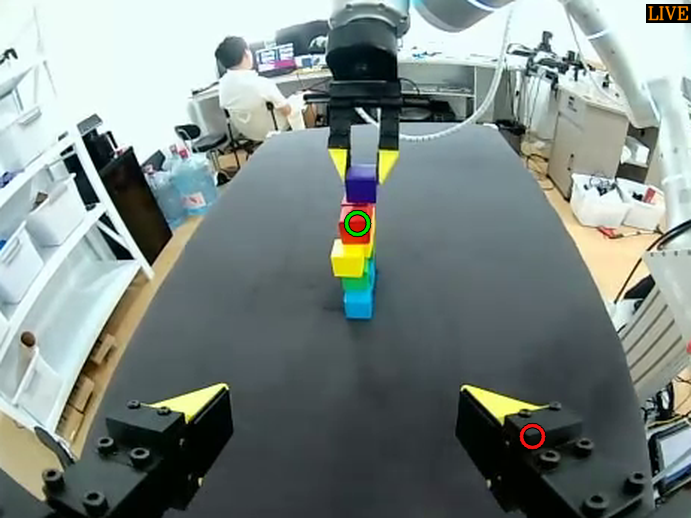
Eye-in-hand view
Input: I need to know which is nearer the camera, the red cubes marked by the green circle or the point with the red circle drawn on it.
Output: point with the red circle drawn on it
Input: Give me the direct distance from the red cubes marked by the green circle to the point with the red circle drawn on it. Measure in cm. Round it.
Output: 28
